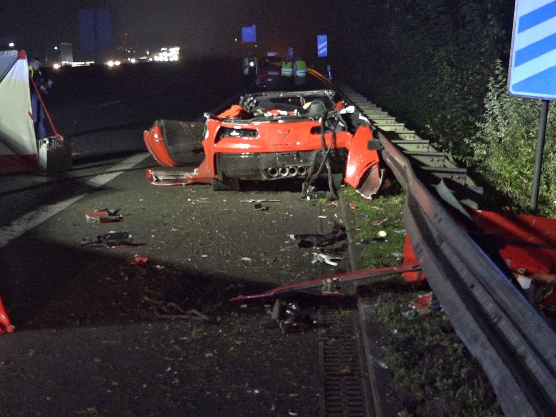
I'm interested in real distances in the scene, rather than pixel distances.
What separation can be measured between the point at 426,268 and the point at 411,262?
1306mm

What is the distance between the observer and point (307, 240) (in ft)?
23.9

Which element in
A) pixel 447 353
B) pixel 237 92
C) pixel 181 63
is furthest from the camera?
pixel 181 63

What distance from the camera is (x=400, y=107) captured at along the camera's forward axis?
23971mm

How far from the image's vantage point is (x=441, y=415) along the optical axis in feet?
11.8

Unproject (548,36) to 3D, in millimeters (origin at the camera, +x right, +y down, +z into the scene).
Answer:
(2071, -1314, 5608)

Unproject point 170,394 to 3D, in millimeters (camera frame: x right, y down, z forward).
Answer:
(-590, 1023, 4109)

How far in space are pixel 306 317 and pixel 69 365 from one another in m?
1.63

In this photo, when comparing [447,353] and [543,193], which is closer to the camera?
[447,353]

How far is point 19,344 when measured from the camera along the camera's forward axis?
4.87 metres

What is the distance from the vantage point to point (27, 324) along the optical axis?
5.20 m

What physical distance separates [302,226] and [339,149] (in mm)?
1736

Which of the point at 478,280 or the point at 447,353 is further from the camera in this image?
the point at 447,353

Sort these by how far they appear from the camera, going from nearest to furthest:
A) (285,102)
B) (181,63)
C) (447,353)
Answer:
(447,353) → (285,102) → (181,63)

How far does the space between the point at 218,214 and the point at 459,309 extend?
17.6ft

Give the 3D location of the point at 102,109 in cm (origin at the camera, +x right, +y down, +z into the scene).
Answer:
(-619, -349, 2634)

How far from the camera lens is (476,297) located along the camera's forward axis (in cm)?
359

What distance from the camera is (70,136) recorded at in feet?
59.8

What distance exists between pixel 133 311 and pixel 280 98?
809 centimetres

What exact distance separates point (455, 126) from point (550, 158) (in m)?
6.02

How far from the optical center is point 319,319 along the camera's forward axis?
205 inches

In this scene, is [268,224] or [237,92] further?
[237,92]

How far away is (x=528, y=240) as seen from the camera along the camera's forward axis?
18.1 feet
